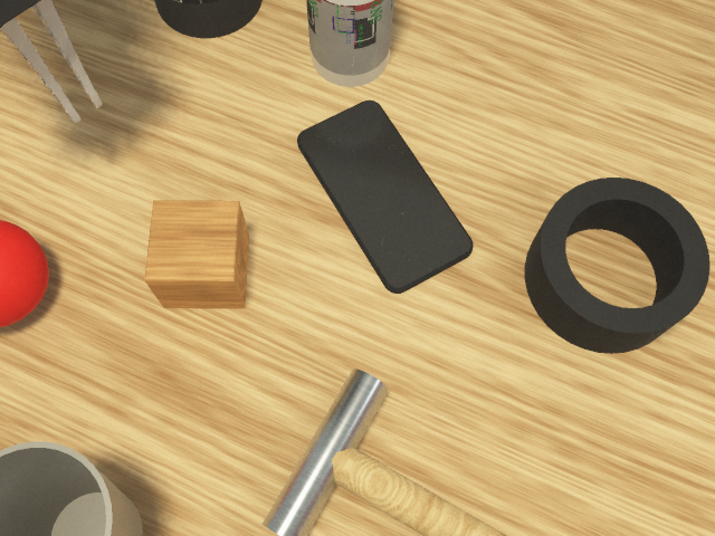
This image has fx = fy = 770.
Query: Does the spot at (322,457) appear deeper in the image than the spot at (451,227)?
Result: No
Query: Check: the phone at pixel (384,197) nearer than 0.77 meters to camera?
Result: Yes
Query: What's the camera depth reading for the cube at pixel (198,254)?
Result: 0.48 meters
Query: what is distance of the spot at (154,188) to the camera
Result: 0.56 meters
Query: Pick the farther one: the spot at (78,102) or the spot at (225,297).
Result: The spot at (78,102)
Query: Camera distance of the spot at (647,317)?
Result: 0.48 meters
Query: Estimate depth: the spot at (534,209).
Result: 0.56 meters
